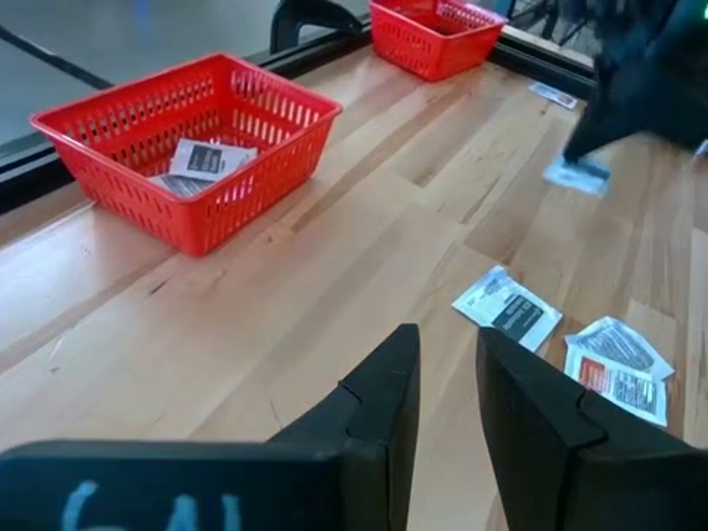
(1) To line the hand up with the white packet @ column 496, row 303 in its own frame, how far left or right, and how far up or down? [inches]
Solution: 1.7 inches right, 2.9 inches down
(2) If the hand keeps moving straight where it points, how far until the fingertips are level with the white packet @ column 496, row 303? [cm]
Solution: 19.4 centimeters
